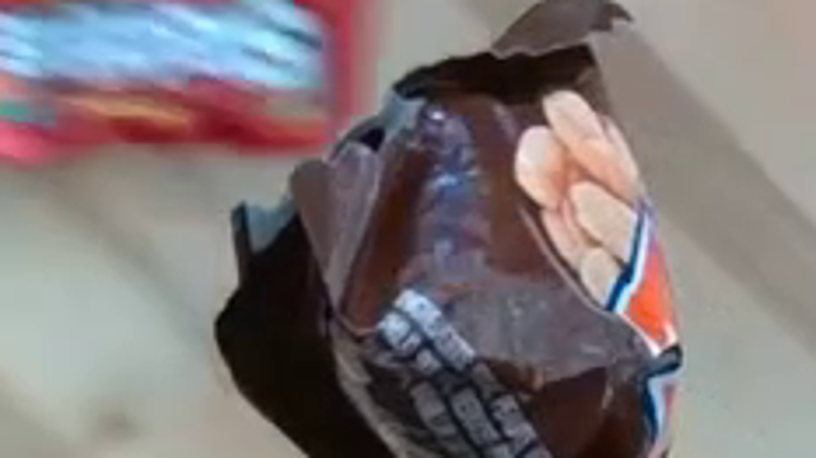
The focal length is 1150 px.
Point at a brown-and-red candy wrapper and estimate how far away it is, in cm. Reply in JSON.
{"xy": [446, 326], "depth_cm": 9.0}
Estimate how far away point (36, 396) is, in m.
0.220
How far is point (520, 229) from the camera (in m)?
0.093
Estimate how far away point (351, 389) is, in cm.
9.5
